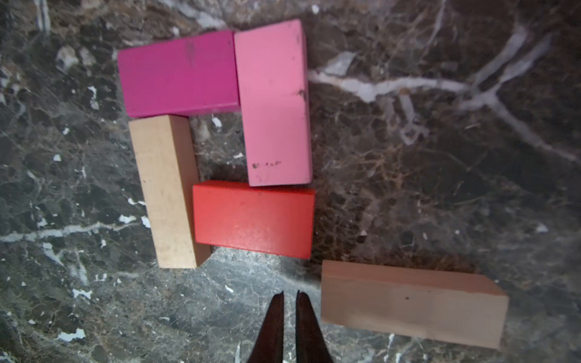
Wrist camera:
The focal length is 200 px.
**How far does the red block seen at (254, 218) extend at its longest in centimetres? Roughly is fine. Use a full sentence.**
Lengthwise, the red block seen at (254, 218) comes in at around 6 cm.

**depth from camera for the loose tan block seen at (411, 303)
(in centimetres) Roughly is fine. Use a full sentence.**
The loose tan block seen at (411, 303) lies at roughly 9 cm from the camera.

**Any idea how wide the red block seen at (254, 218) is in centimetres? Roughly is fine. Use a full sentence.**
From the image, the width of the red block seen at (254, 218) is estimated at 3 cm.

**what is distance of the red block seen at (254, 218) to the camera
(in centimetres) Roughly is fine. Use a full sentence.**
Along the camera's viewing axis, the red block seen at (254, 218) is 10 cm out.

